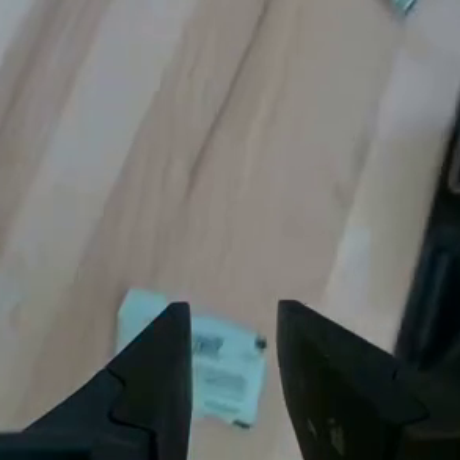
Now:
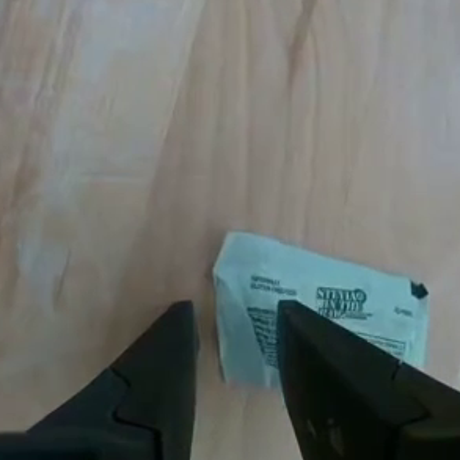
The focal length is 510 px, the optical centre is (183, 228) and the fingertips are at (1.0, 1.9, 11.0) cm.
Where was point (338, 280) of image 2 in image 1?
[205, 330]
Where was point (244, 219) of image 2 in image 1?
[145, 280]
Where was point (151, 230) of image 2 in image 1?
[80, 282]
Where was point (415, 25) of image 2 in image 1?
[278, 162]
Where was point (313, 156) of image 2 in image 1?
[198, 243]
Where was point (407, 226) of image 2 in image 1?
[258, 298]
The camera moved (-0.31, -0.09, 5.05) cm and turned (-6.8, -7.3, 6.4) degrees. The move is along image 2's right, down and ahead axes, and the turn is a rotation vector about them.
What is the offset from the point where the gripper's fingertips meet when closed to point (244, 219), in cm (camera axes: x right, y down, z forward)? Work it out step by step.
In image 1: (145, 280)
Lens distortion: small
With the camera's turn undone = (145, 280) rotated by (6.8, 7.3, -6.4) degrees = (213, 220)
Parallax in x = 213 - 244 = -31 px
Pixels from centre = 213 - 183 = 30 px
Depth = (focal length × move right - pixels from centre × move ahead) / parallax = (510 × (-0.31) - 30 × 5.05) / (-31) = (-158.1 - 151.5) / (-31) = -309.6 / (-31) = 10.0 cm
Right of the camera = (x - centre x) × depth / focal length = (244 - 183) × 10.0 / 510 = 1.2 cm
Down from the camera = (y - centre y) × depth / focal length = (219 - 228) × 10.0 / 510 = -0.2 cm
Offset = (right, down, depth) - fingertips = (1.2, -0.2, 10.0) - (1.0, 1.9, 11.0) = (0.2, -2.1, -1.0) cm
Would closing now pinch that exact spot? no
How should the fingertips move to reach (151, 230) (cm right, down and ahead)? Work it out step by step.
In image 1: (80, 282)
Lens distortion: small
With the camera's turn undone = (80, 282) rotated by (6.8, 7.3, -6.4) degrees = (150, 228)
Parallax in y = 228 - 230 = -2 px, too small to triangulate
Estimated depth ≈ 10.4 cm
Right of the camera = (x - centre x) × depth / focal length = (151 - 183) × 10.4 / 510 = -0.7 cm
Down from the camera = (y - centre y) × depth / focal length = (230 - 228) × 10.4 / 510 = 0.0 cm
Offset = (right, down, depth) - fingertips = (-0.7, 0.0, 10.4) - (1.0, 1.9, 11.0) = (-1.7, -1.9, -0.6) cm
Would closing now pinch that exact spot? no
